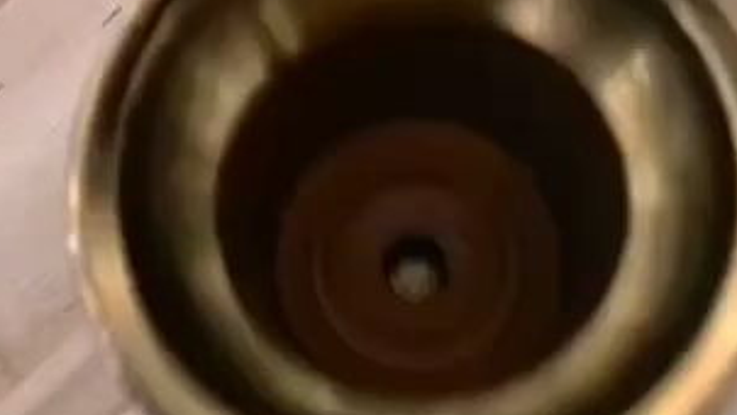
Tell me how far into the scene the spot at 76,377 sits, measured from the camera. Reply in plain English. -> Seen from the camera, the spot at 76,377 lies at a depth of 19.6cm.
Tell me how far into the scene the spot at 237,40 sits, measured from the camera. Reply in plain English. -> Seen from the camera, the spot at 237,40 lies at a depth of 8.0cm.
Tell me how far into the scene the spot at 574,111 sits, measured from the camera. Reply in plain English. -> Seen from the camera, the spot at 574,111 lies at a depth of 8.3cm.
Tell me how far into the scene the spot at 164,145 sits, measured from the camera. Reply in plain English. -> Seen from the camera, the spot at 164,145 lies at a depth of 7.5cm.
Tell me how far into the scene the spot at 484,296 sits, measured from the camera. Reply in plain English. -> Seen from the camera, the spot at 484,296 lies at a depth of 9.3cm.
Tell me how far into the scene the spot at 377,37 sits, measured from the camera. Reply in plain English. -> Seen from the camera, the spot at 377,37 lies at a depth of 8.6cm.
